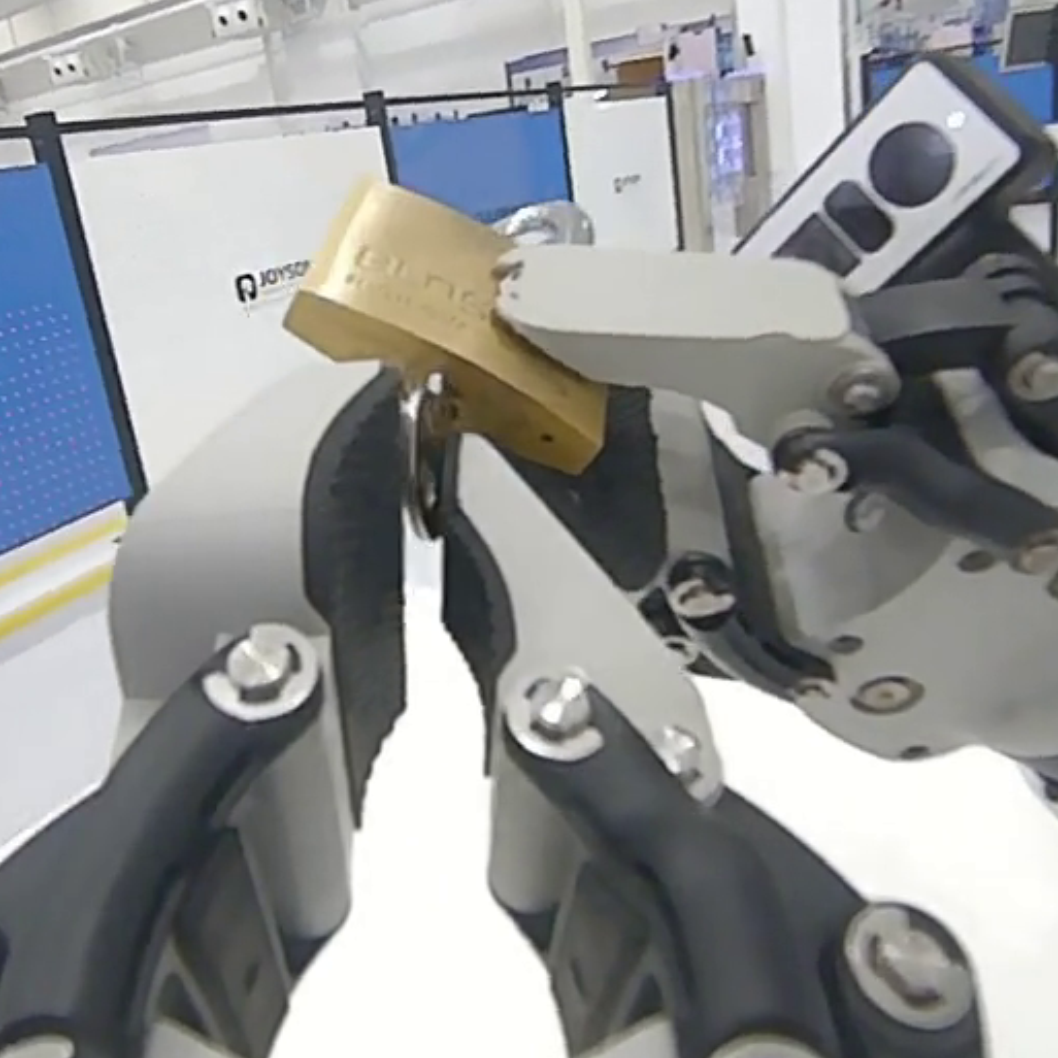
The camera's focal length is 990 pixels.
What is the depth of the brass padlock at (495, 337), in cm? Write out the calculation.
Actual size: about 4.3 cm
Endpoints: (324, 246), (600, 394)
Apparent size = sqrt((600 - 324)^2 + (394 - 246)^2) = 313 px
Distance = focal length * actual size / apparent size = 990 * 4.3 / 313 = 13.6 cm
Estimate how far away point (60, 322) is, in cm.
249.8
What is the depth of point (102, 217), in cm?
260.5
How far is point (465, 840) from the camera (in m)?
0.509
